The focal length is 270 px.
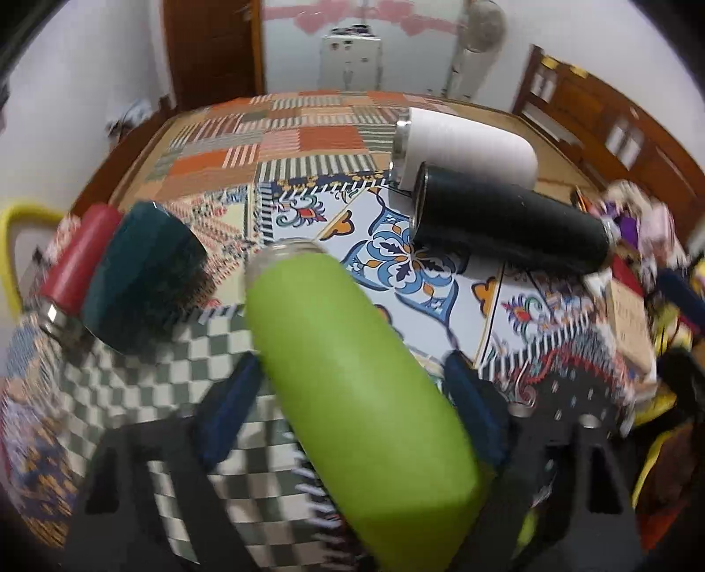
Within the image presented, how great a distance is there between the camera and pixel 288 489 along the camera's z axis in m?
0.107

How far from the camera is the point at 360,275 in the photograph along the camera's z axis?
0.192m

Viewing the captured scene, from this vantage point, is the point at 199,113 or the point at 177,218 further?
the point at 199,113

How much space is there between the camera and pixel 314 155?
2.073 ft

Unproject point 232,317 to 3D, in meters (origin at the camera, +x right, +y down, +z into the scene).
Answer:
(-0.081, 0.023, 0.168)

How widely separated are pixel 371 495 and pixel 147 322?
0.496ft

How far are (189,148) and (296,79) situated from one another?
1.342 meters

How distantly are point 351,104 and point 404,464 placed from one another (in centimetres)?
111.1

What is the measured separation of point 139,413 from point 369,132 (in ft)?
2.770

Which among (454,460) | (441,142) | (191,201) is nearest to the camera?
(454,460)

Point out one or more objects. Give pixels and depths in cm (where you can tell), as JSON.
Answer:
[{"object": "white cup", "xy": [467, 150], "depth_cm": 18.8}, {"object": "black flask", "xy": [511, 229], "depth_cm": 17.0}, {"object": "red flask", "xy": [75, 273]}, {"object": "lime green cup", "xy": [353, 387], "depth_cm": 8.8}, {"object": "dark teal cup", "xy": [141, 277], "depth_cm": 11.9}]

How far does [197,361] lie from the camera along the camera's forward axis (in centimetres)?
14.7

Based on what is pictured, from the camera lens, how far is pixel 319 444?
3.40 inches

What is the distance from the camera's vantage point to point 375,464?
74 mm

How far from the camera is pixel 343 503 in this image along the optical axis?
2.98 inches

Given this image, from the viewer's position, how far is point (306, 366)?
9.5 centimetres

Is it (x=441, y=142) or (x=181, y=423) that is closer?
(x=181, y=423)

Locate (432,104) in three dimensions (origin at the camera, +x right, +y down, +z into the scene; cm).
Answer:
(36.2, -81.9, 100.6)
